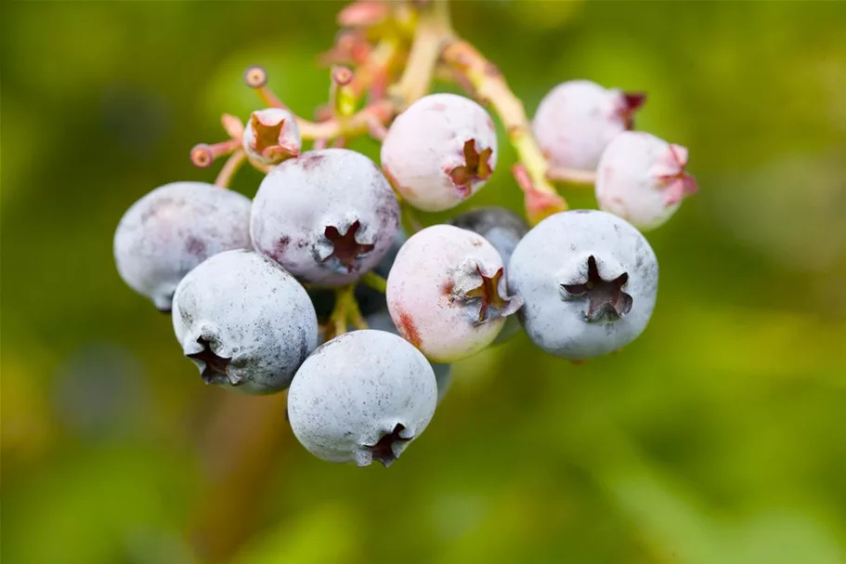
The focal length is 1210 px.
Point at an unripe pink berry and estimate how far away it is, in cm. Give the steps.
Position in the image: (449, 293)
Edges: (435, 226), (462, 358)
Apparent size = √((462 - 435)² + (358 - 226)²) = 135 px
Real size ≈ 1.3 cm
Distance = focal length × real size / apparent size = 1210 × 1.3 / 135 = 11.7 cm
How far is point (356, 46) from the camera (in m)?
0.157
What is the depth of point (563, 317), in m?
0.117
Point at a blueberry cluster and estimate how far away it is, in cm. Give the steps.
Position in the image: (430, 276)
Edges: (156, 304), (690, 188)
Apparent size = √((690 - 156)² + (304 - 188)²) = 546 px
Real size ≈ 5.3 cm
Distance = focal length × real size / apparent size = 1210 × 5.3 / 546 = 11.7 cm
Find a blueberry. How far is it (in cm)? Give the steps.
Position in the image: (584, 282)
Edges: (582, 210), (586, 357)
Apparent size = √((586 - 582)² + (357 - 210)²) = 147 px
Real size ≈ 1.4 cm
Distance = focal length × real size / apparent size = 1210 × 1.4 / 147 = 11.5 cm
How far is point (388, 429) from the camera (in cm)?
11.1
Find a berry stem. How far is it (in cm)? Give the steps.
Position in the image: (511, 121)
Edges: (459, 39), (559, 210)
Apparent size = √((559 - 459)² + (210 - 39)²) = 198 px
Real size ≈ 2.3 cm
Distance = focal length × real size / apparent size = 1210 × 2.3 / 198 = 14.1 cm
